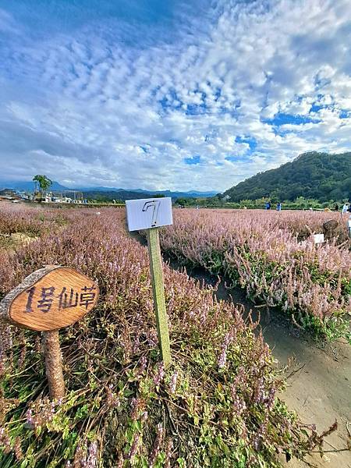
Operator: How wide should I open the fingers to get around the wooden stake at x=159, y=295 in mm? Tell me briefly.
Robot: Measured across, the wooden stake at x=159, y=295 comes to 43mm.
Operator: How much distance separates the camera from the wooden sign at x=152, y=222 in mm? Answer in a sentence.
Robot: From the look of it, the wooden sign at x=152, y=222 is 1186mm from the camera.
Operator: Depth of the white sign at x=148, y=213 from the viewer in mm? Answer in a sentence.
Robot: In camera coordinates, the white sign at x=148, y=213 has a depth of 1172mm.
